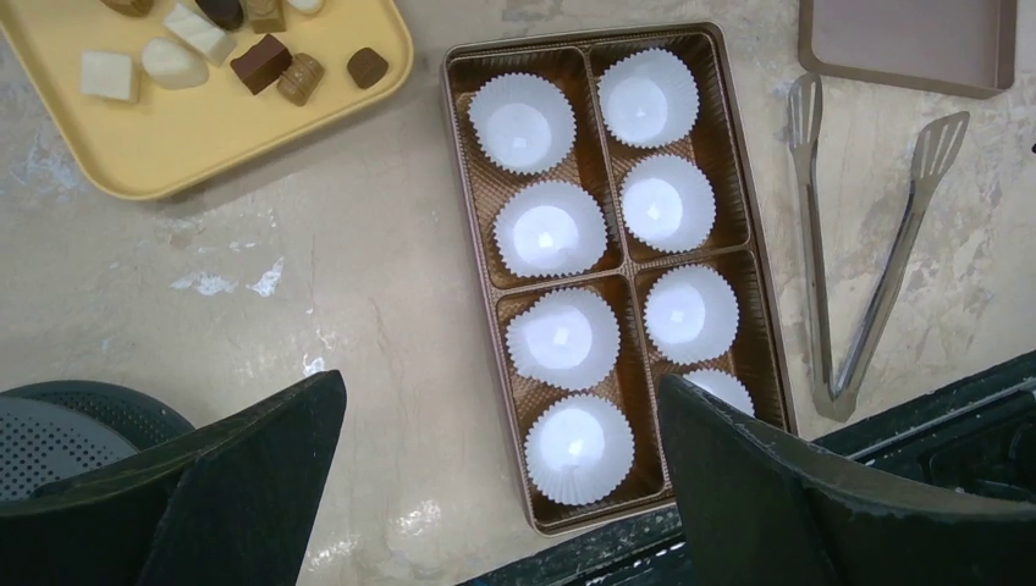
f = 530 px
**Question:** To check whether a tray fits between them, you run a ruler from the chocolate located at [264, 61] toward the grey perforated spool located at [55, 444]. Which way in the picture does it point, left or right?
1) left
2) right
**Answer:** 1) left

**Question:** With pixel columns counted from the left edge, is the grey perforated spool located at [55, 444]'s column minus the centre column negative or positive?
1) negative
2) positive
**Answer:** 1) negative

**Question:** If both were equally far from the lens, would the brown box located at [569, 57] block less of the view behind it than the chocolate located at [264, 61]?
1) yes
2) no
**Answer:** 2) no

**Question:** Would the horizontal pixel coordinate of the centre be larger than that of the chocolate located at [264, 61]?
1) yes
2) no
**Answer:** 1) yes

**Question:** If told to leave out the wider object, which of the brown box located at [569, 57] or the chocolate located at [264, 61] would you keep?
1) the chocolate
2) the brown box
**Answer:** 1) the chocolate

